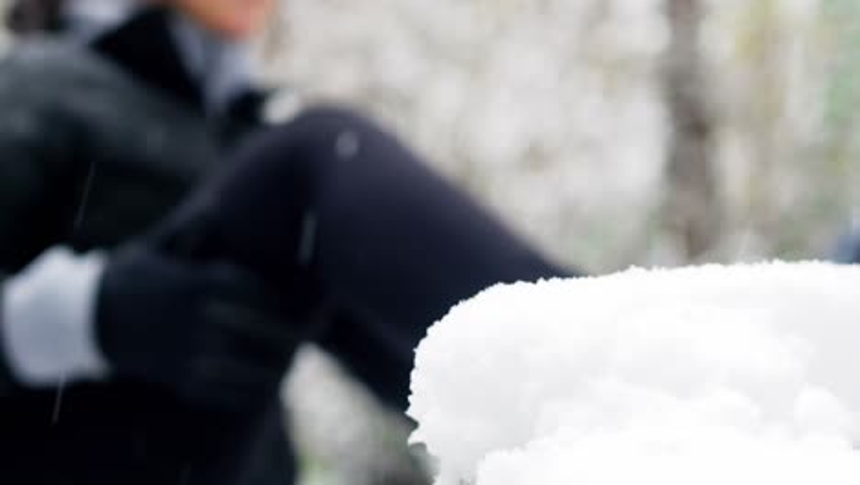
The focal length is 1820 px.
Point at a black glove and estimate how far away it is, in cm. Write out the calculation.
Location: (193, 327)
Opposite edges: (100, 291), (287, 364)
Size in the image = sqrt((287 - 100)^2 + (364 - 291)^2) = 201 px
Real size ≈ 18.0 cm
Distance from the camera = focal length * real size / size in the image = 1820 * 18.0 / 201 = 163.0 cm
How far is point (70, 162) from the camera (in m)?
1.746
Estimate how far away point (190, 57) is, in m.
1.923
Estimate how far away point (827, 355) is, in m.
0.811
